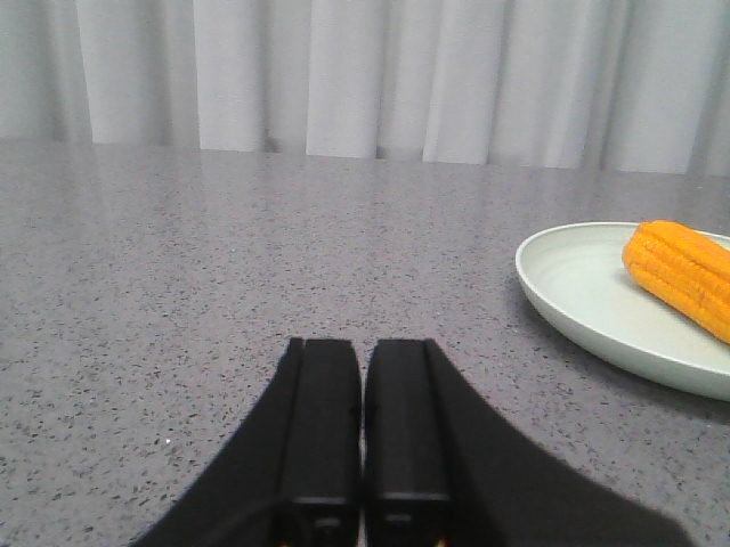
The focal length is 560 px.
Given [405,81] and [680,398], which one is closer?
[680,398]

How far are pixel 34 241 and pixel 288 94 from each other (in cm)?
37.6

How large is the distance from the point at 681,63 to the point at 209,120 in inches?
21.86

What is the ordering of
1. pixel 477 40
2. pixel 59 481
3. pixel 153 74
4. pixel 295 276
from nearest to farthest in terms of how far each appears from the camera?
pixel 59 481
pixel 295 276
pixel 477 40
pixel 153 74

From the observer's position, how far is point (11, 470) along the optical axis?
0.208m

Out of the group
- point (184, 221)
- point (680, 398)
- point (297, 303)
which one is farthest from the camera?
point (184, 221)

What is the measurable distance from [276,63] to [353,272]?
41.6 centimetres

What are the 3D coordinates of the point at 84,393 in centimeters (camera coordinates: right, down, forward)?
(-12.5, 6.5, 25.1)

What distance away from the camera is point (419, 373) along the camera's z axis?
0.339ft

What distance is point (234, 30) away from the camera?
0.672 meters

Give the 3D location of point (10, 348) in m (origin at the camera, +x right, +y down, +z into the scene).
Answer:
(-0.179, 0.050, 0.284)

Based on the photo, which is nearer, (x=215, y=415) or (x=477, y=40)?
(x=215, y=415)

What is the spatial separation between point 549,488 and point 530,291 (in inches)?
9.69

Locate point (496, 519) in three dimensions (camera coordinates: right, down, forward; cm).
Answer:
(1.4, 2.9, 6.1)

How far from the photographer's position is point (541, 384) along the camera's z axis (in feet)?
0.879

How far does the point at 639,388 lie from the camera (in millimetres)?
267

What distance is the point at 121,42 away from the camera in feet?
2.217

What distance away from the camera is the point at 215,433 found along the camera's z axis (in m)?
0.230

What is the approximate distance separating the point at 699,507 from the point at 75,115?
0.763 meters

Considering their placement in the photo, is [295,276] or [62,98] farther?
[62,98]

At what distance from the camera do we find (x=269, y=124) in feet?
2.398

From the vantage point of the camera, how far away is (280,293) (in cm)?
34.9

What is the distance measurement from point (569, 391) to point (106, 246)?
327 mm
